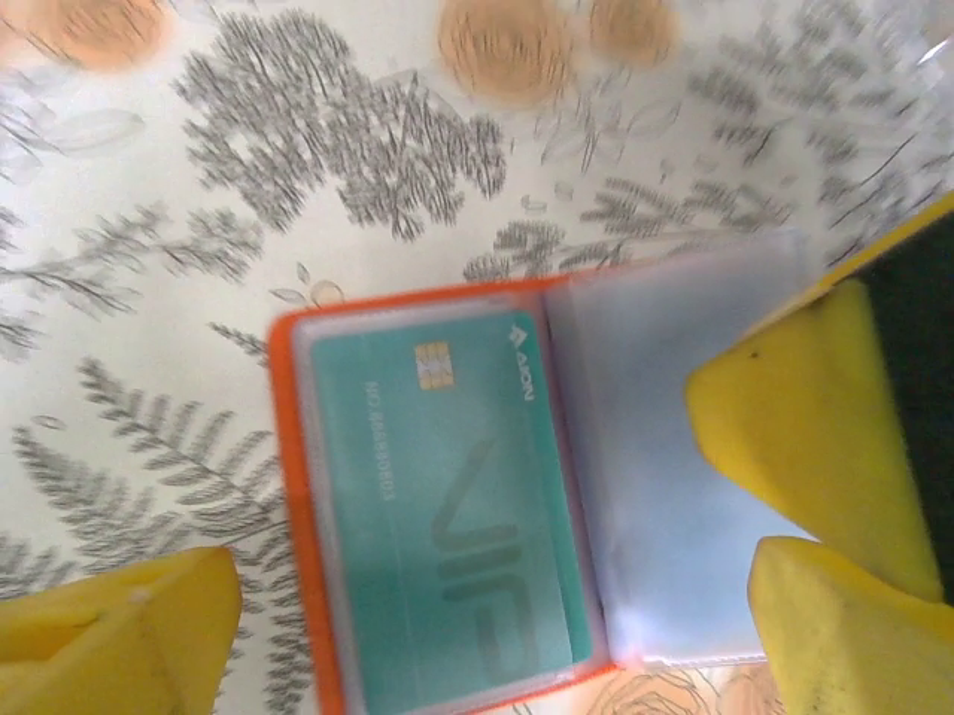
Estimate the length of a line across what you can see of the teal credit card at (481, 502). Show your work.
Actual span ≈ 5.4 cm
Edge pixels: (337, 529), (564, 488)
Span in pixels = √((564 − 337)² + (529 − 488)²) = 231 px
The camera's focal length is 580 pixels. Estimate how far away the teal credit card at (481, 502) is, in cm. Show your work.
Distance = focal length × actual span / span in pixels = 580 × 5.4 / 231 = 13.6 cm
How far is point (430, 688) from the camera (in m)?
0.129
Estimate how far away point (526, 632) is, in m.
0.134
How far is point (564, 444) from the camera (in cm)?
14.5
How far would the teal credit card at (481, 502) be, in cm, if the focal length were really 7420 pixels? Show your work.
Distance = focal length × actual span / span in pixels = 7420 × 5.4 / 231 = 173.5 cm
